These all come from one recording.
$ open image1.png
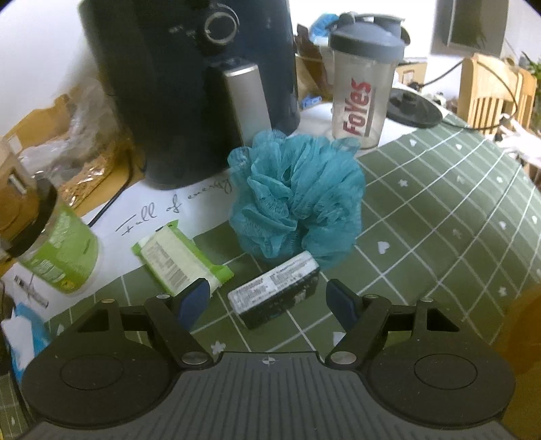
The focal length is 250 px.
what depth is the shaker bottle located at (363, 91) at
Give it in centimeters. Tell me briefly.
Depth: 24.7 centimetres.
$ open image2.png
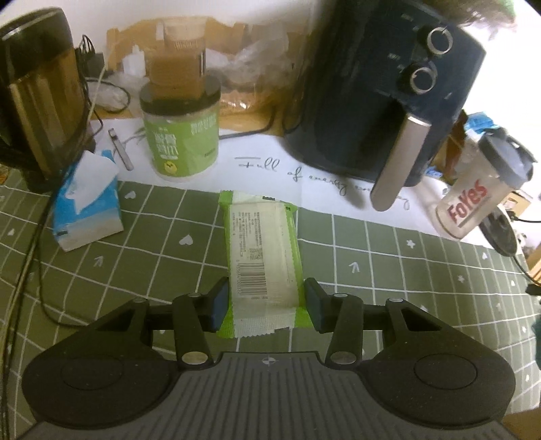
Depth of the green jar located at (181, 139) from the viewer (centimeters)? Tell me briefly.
The green jar located at (181, 139) sits about 26.1 centimetres away.
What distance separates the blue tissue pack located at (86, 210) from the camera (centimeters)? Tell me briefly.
That's 22.3 centimetres.
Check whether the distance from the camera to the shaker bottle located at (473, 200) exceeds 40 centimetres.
No.
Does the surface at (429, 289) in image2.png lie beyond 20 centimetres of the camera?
Yes.
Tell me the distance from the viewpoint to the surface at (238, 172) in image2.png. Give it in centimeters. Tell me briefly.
34.0 centimetres or so.
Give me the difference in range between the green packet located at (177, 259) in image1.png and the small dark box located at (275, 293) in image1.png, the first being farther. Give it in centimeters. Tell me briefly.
Something like 5.7 centimetres.
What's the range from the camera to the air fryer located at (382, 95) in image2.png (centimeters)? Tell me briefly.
Roughly 23.9 centimetres from the viewpoint.
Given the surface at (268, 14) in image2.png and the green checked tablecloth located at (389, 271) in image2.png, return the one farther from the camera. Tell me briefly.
The surface at (268, 14) in image2.png sits farther back.
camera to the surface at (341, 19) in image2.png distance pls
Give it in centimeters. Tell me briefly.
19.8 centimetres or so.
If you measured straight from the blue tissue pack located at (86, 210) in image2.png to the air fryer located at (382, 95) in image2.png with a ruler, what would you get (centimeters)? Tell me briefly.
Around 35.6 centimetres.
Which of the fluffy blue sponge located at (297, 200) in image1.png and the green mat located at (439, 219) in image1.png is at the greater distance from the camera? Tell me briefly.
The green mat is farther.
